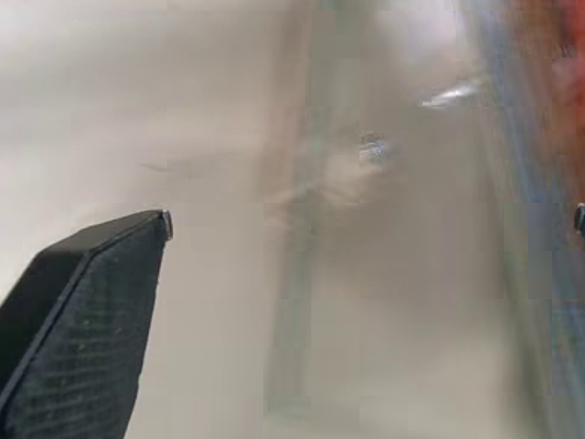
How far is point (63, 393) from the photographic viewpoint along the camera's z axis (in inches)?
2.69

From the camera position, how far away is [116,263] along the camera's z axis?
8.3 cm

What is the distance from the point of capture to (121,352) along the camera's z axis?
3.30 inches

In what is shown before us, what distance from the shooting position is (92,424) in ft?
0.25

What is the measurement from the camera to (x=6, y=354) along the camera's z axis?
64 millimetres

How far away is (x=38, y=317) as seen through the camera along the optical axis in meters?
0.07

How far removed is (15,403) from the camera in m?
0.06

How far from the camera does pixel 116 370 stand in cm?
8.2

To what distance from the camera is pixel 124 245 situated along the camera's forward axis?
8.6cm
